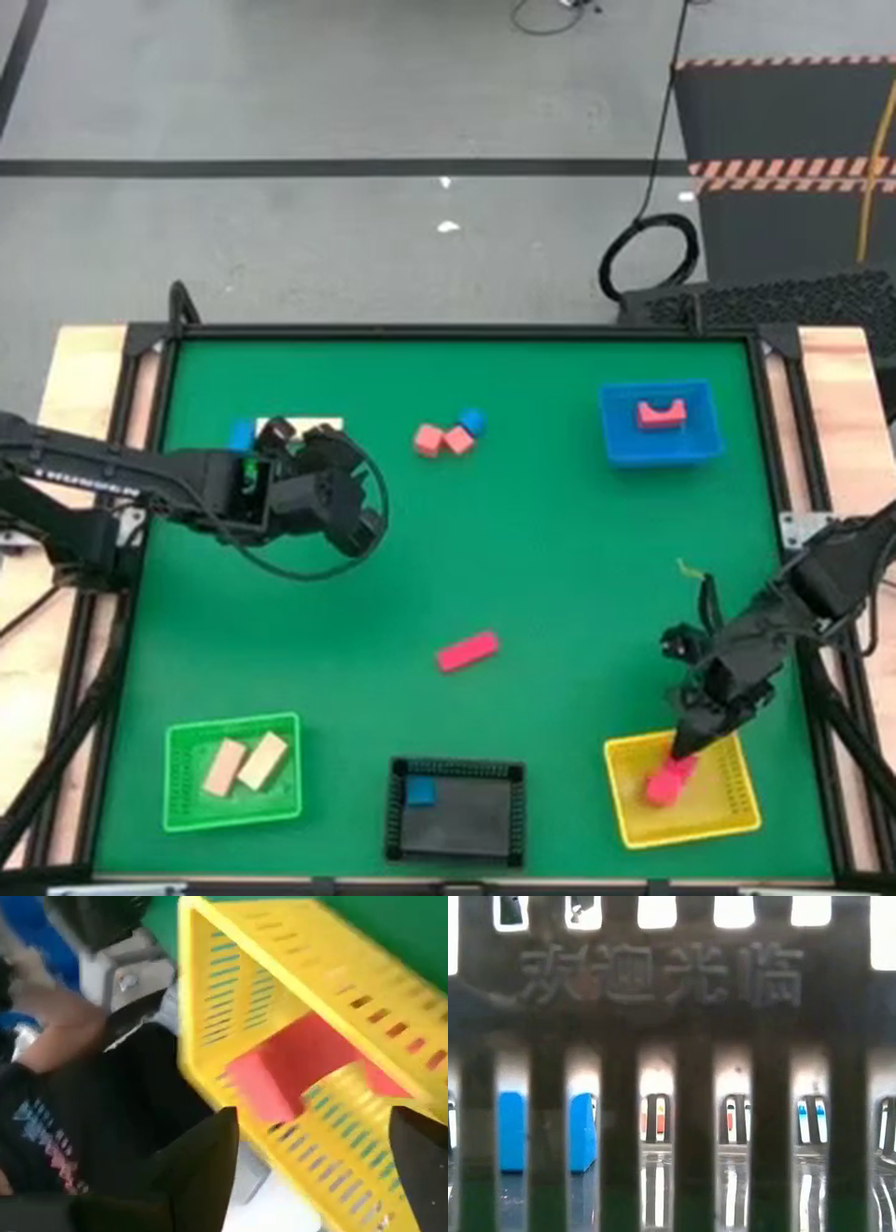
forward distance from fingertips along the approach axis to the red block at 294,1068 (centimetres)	4.4
